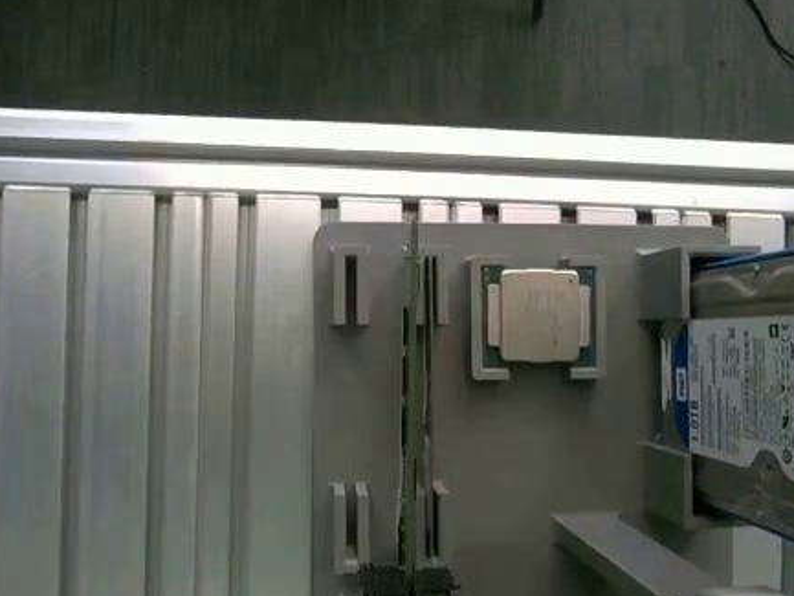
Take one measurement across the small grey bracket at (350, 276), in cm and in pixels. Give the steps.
Physical size ≈ 3.7 cm
Endpoints: (350, 246), (350, 325)
Size in pixels = 325 − 246 = 79 px
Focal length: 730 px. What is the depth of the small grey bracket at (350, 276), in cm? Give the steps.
Distance = focal length × physical size ÷ size in pixels = 730 × 3.7 ÷ 79 = 34.2 cm
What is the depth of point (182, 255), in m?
0.347
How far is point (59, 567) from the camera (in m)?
0.338
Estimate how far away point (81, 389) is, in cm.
34.1
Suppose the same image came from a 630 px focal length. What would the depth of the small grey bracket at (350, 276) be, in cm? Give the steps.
Distance = focal length × physical size ÷ size in pixels = 630 × 3.7 ÷ 79 = 29.5 cm
